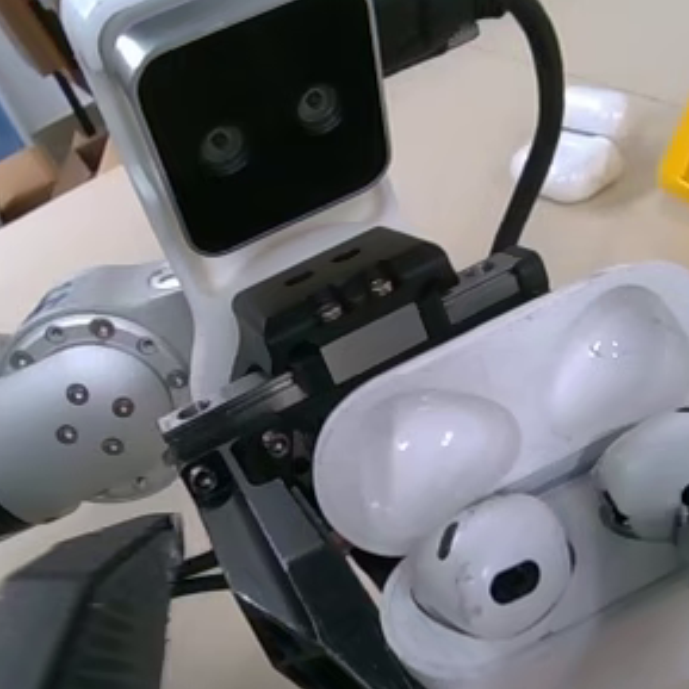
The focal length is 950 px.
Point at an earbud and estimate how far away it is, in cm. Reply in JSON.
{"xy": [492, 570], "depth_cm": 10.7}
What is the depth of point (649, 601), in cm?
11.4
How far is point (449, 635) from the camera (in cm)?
11.3
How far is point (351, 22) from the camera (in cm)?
15.5
